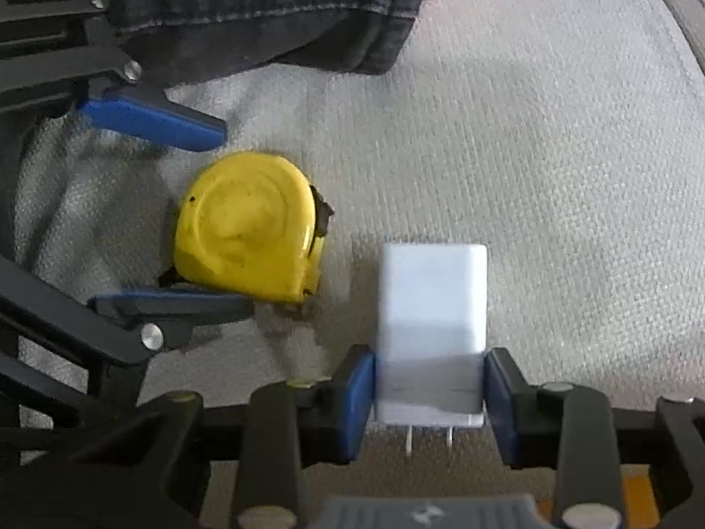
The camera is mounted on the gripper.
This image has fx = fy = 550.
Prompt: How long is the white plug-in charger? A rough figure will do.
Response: It measures roughly 0.05 meters.

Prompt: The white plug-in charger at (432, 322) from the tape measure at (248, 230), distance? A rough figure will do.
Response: It comes to 0.08 meters.

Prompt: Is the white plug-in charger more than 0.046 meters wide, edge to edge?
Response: Nope.

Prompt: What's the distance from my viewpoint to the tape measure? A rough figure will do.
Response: That's 0.18 meters.

